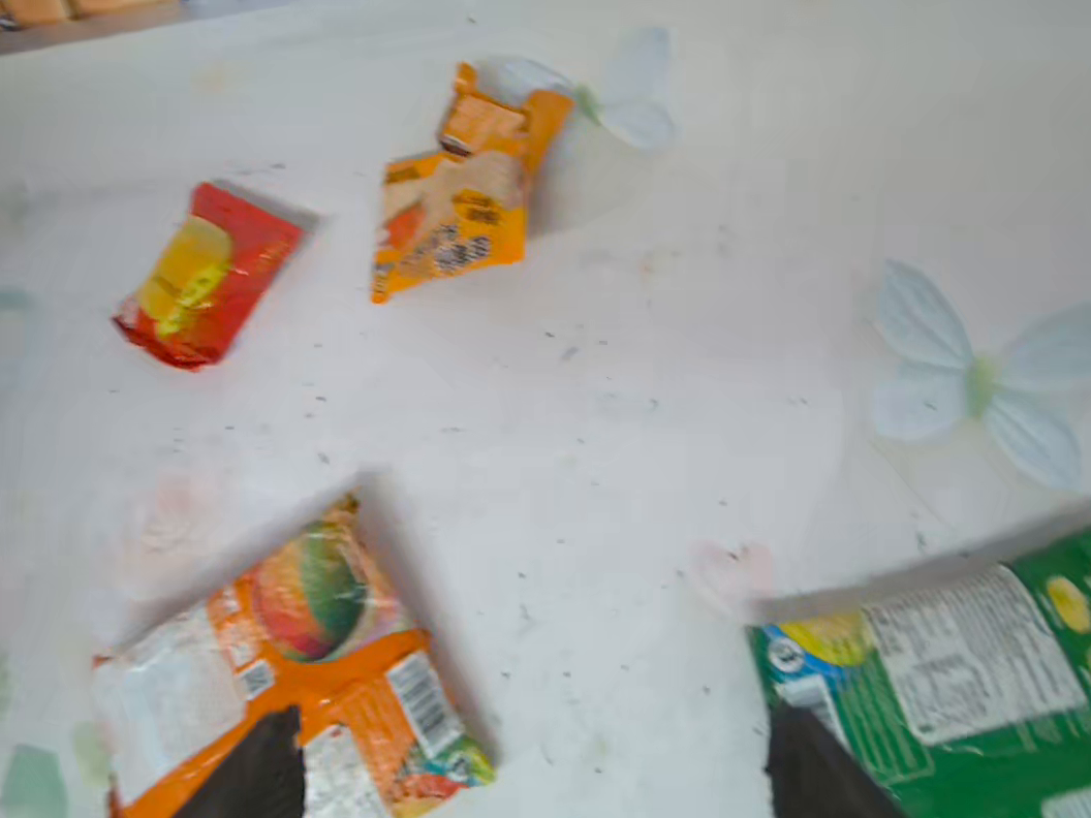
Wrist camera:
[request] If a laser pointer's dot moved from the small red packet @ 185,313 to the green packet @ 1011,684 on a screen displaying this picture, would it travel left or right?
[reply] right
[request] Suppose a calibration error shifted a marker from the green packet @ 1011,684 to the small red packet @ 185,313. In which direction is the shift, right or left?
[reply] left
